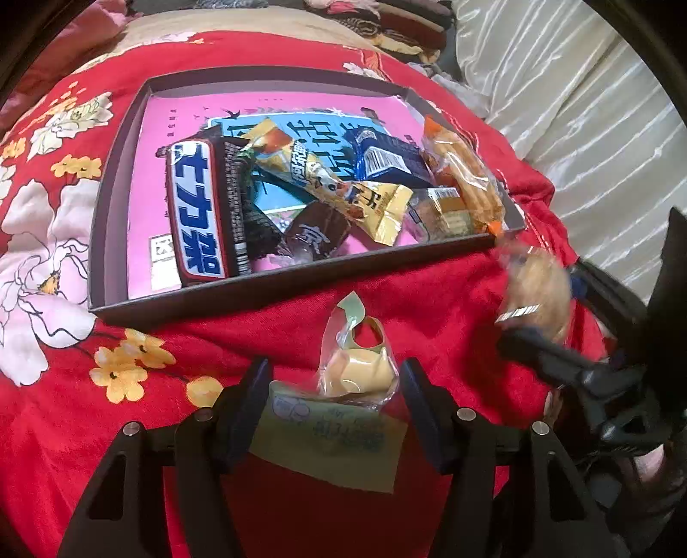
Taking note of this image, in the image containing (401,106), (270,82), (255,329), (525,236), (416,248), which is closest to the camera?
(255,329)

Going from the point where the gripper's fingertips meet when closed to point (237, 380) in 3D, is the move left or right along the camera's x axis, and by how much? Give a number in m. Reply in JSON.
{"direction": "left", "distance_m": 0.044}

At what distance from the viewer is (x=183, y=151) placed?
7.5 cm

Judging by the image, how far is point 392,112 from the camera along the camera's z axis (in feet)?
0.806

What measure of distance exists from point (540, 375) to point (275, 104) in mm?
277

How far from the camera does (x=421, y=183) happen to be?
0.167 metres

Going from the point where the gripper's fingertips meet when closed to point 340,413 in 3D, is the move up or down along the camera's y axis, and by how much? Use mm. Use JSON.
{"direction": "down", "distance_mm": 18}

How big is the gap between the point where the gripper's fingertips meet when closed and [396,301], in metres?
0.045

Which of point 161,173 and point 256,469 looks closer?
point 256,469

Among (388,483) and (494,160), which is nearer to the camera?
(388,483)

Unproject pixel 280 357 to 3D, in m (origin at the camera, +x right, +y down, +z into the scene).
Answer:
(-0.026, 0.028, 0.113)

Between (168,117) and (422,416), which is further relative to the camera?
(168,117)

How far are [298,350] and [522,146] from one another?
1.550 metres

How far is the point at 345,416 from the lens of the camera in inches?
4.32

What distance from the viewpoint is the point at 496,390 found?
0.484 ft

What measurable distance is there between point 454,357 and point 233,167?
0.158 m

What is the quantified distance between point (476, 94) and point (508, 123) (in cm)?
25.4

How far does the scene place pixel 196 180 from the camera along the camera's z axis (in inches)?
3.14

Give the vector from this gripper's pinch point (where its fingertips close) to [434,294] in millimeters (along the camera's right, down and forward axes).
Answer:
(58, -34, 21)

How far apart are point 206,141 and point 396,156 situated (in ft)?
0.433

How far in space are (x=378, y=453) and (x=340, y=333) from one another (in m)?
0.062

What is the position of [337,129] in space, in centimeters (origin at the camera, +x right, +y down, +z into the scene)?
(-0.1, -14.3, 19.9)

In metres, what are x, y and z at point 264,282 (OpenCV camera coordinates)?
(-0.028, -0.005, 0.098)

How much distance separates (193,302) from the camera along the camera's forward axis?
0.089 m

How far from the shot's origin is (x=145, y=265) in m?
0.106

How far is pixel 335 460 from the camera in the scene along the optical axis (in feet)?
0.334

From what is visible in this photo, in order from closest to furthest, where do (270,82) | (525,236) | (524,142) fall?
(270,82)
(525,236)
(524,142)
